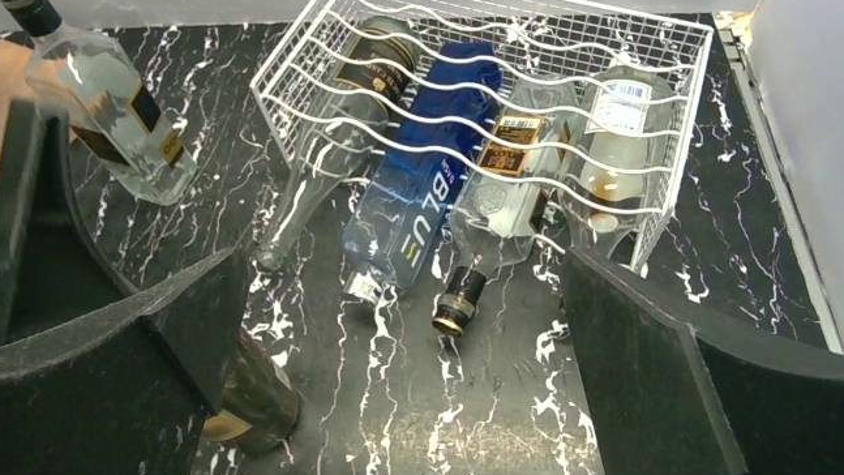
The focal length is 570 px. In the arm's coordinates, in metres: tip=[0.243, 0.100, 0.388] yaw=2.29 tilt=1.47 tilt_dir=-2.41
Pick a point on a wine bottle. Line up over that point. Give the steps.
Wine bottle: pixel (334, 144)
Going straight down, the gripper lands at: (447, 469)
Offset right in the image ≈ -0.099 m
Offset up in the image ≈ 0.290 m
Image right, in the arm's axes = (cos(yaw), sin(yaw)) = (cos(2.29), sin(2.29)) = (-0.659, 0.752)
Image up, in the arm's axes = (-sin(yaw), cos(yaw)) = (-0.752, -0.659)
Move = offset right * image right + offset up * image up = -0.099 * (-0.659, 0.752) + 0.290 * (-0.752, -0.659) = (-0.153, -0.266) m
Target = tip + move = (0.243, 0.100) + (-0.153, -0.266) = (0.090, -0.166) m
Length of the move = sqrt((-0.153)^2 + (-0.266)^2) = 0.307 m
Lined up before moving (within 0.02 m)? 0.307 >= 0.02, so no
